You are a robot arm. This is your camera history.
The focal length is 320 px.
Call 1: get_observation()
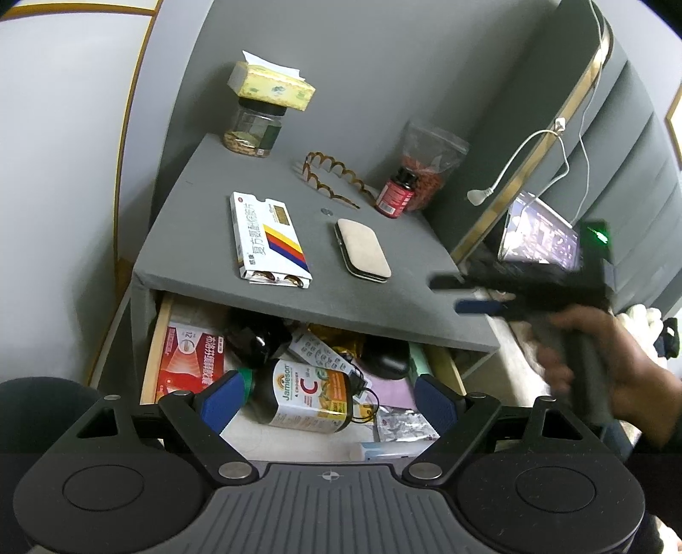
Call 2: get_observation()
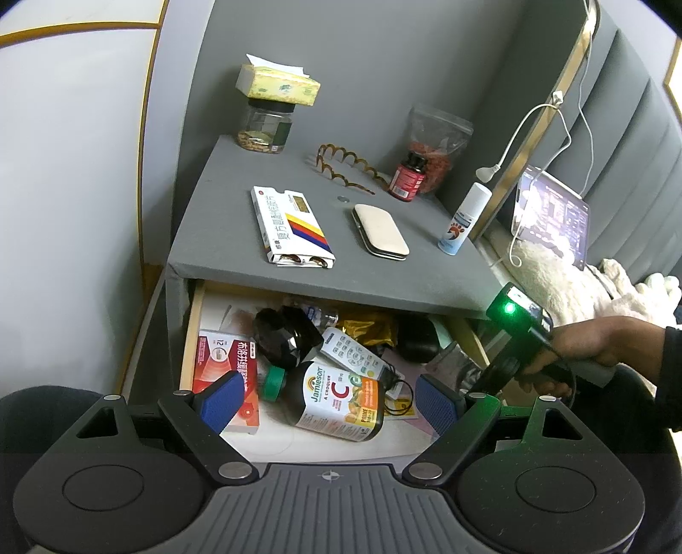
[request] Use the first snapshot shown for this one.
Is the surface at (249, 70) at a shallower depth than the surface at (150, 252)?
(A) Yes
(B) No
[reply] B
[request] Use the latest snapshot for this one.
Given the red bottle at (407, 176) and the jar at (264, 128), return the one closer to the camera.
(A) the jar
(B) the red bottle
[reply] A
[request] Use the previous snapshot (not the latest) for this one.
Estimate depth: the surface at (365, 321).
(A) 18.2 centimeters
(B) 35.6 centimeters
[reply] B
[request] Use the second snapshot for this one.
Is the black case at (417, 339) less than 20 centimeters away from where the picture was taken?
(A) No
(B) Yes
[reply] A
